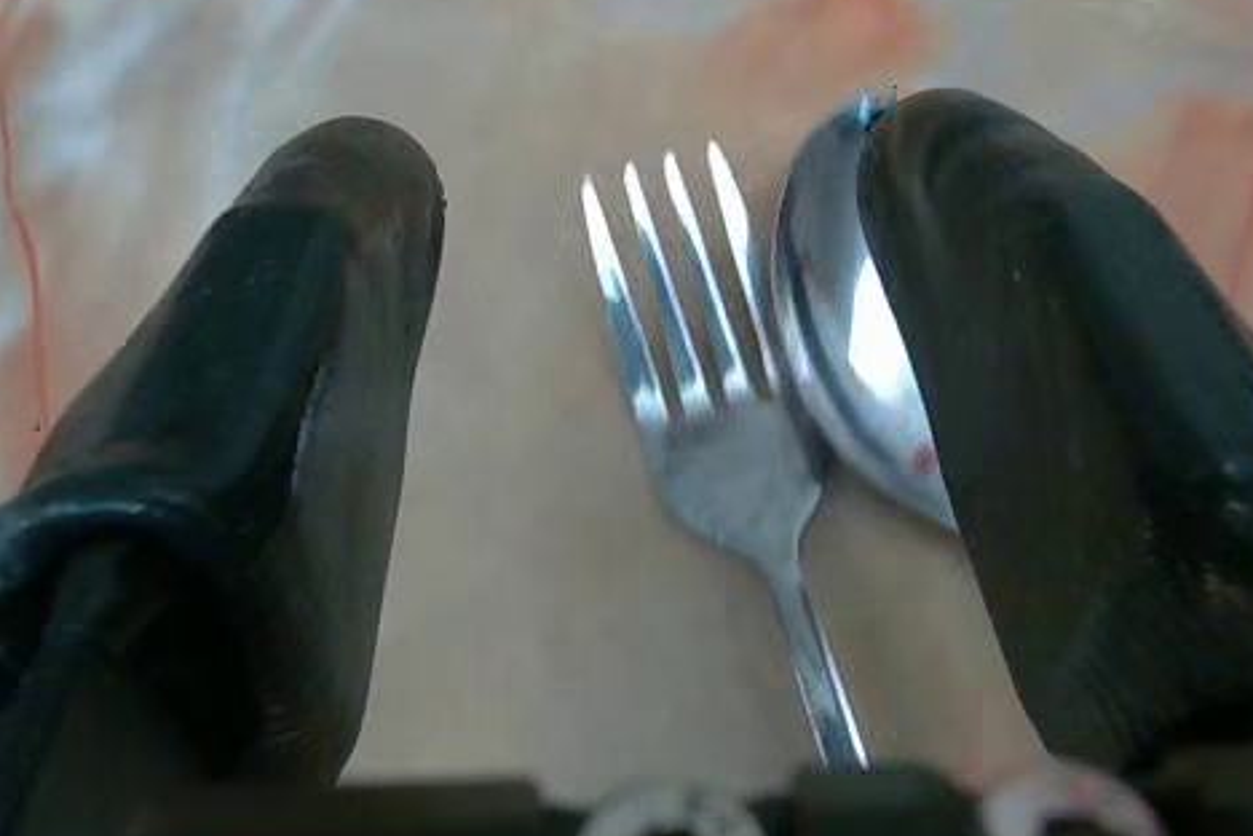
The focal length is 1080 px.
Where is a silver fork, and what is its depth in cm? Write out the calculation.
Pixel: (737, 475)
Edges: (662, 492), (815, 444)
Span in the image = sqrt((815 - 662)^2 + (492 - 444)^2) = 160 px
Actual span: about 2.1 cm
Depth = focal length * actual span / span in the image = 1080 * 2.1 / 160 = 14.2 cm
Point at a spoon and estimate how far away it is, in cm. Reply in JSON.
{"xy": [839, 336], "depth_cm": 14.0}
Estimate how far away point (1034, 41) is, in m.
0.166
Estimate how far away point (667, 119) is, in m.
0.170
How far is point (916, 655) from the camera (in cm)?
12.3
